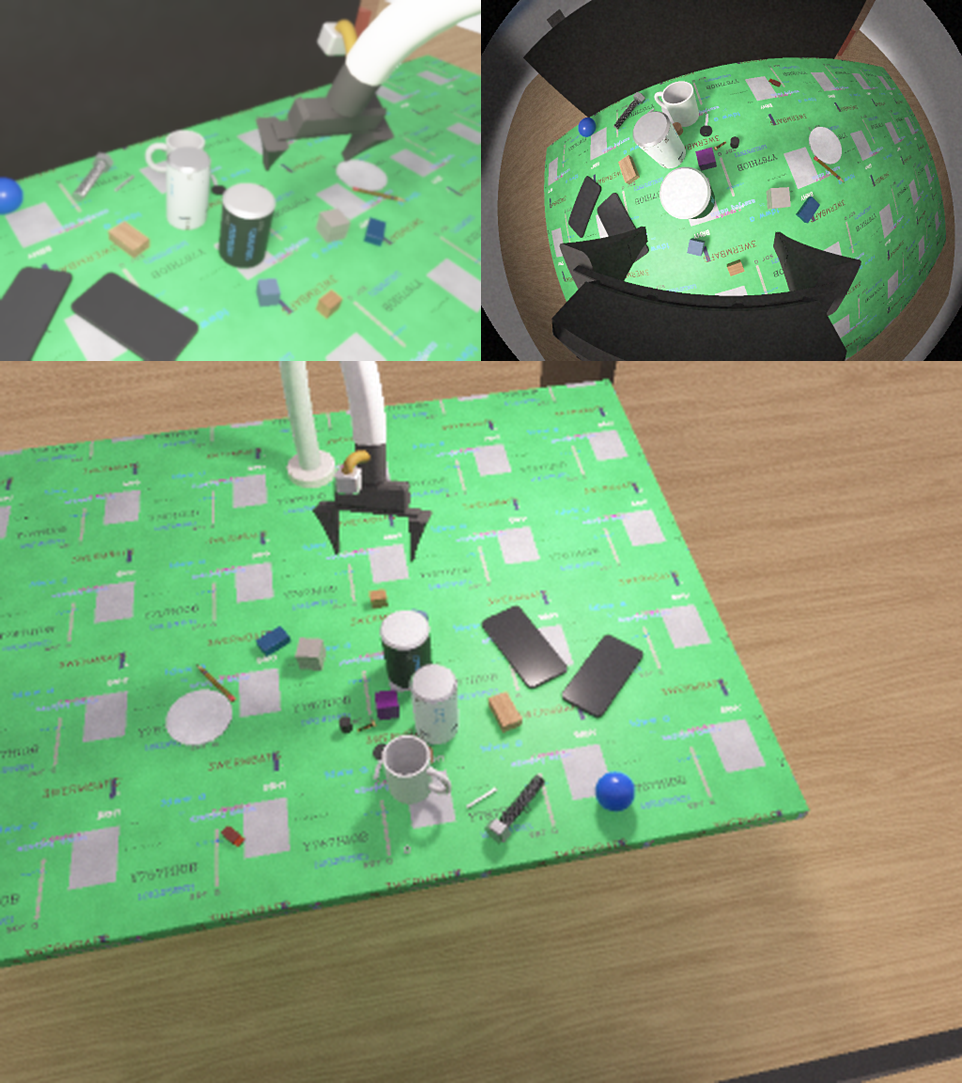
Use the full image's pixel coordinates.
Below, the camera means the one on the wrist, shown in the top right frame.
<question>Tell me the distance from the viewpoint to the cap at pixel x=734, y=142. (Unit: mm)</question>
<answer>The camera sees the cap at pixel x=734, y=142 at a depth of 335 mm.</answer>
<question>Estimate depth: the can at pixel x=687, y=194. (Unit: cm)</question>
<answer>Seen from the camera, the can at pixel x=687, y=194 lies at a depth of 22.4 cm.</answer>
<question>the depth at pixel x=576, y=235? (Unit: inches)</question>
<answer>The distance between the lens and pixel x=576, y=235 is 12.4 in.</answer>
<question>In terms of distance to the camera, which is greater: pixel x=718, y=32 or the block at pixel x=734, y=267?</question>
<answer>Given pixel x=718, y=32 and the block at pixel x=734, y=267, the farther one from the lens is pixel x=718, y=32.</answer>
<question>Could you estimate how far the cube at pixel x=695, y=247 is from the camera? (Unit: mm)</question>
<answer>In camera coordinates, the cube at pixel x=695, y=247 has a depth of 287 mm.</answer>
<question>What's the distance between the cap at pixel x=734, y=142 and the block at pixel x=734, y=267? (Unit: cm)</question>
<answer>A straight line from the cap at pixel x=734, y=142 to the block at pixel x=734, y=267 would be 24.3 cm long.</answer>
